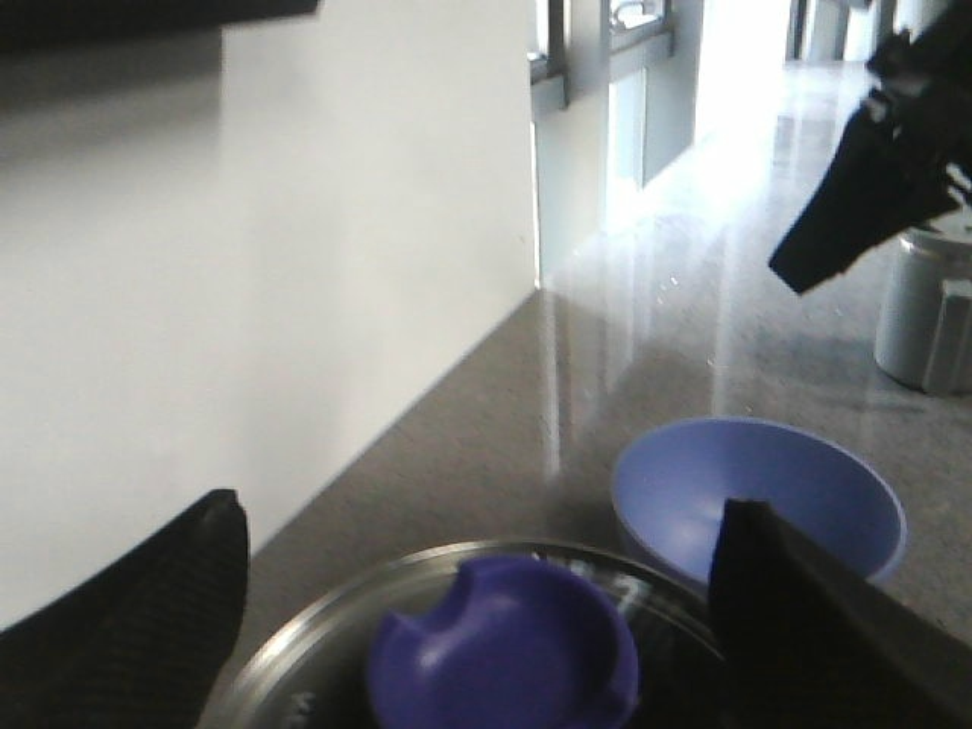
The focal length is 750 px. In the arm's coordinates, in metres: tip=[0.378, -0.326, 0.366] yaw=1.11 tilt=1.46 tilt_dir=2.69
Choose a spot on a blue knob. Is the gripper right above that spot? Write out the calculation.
Blue knob: pixel (506, 655)
Spot straight below the gripper: below the picture
Error right in the picture ≈ 0.000 m
Error up in the picture ≈ 0.036 m
Picture right, in the arm's axes = (cos(yaw), sin(yaw)) = (cos(1.11), sin(1.11)) = (0.445, 0.896)
Picture up, in the arm's axes = (-sin(yaw), cos(yaw)) = (-0.896, 0.445)
Move = error right × picture right + error up × picture up = 0.000 × (0.445, 0.896) + 0.036 × (-0.896, 0.445) = (-0.032, 0.016) m
New position = tip + move = (0.378, -0.326) + (-0.032, 0.016) = (0.346, -0.310) m
Length of the move = √((-0.032)² + 0.016²) = 0.036 m
Lined up (within 0.02 m)? 0.036 ≥ 0.02, so no
